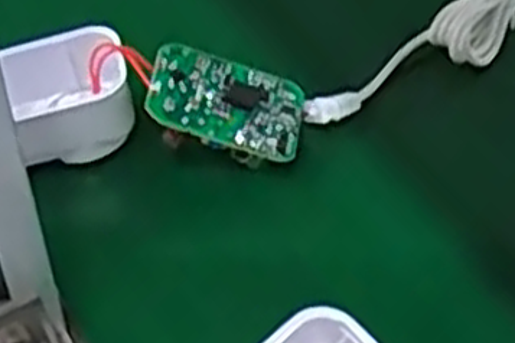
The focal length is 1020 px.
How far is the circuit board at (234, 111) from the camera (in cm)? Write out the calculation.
Edge pixels: (149, 82), (301, 131)
Physical size ≈ 6.3 cm
Apparent size = √((301 - 149)² + (131 - 82)²) = 160 px
Distance = focal length × physical size / apparent size = 1020 × 6.3 / 160 = 40.2 cm
